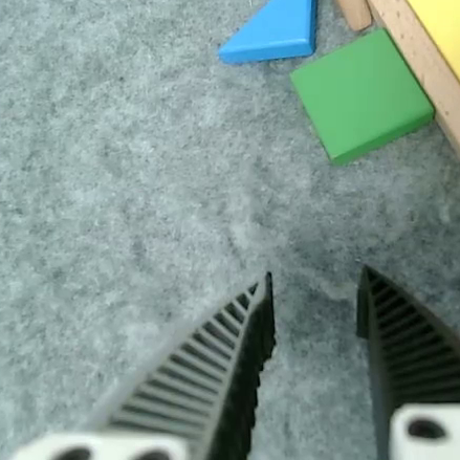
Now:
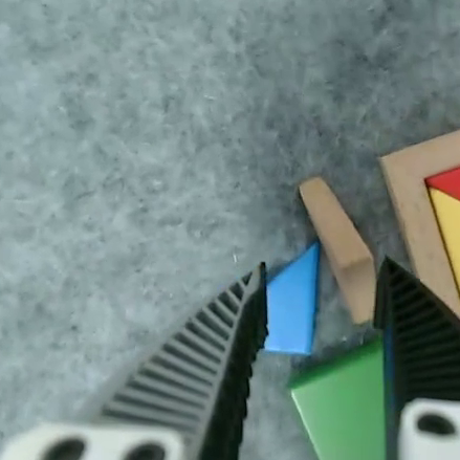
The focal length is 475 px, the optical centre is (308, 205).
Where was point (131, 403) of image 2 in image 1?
on the gripper
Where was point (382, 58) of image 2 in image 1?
out of view
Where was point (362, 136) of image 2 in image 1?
out of view
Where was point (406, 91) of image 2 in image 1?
out of view
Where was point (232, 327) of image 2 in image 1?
on the gripper
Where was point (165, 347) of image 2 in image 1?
on the gripper
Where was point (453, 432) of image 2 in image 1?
on the gripper
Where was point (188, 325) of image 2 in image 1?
on the gripper
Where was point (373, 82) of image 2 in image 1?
out of view
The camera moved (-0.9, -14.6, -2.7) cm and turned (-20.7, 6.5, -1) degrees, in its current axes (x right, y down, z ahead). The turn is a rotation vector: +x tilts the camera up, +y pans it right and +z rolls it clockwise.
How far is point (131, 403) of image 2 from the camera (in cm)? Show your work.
In image 1: it moves with the camera, so can't triangulate
Depth: about 8.0 cm
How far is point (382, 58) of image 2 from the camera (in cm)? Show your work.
In image 1: out of view, so can't triangulate
Depth: about 13.3 cm
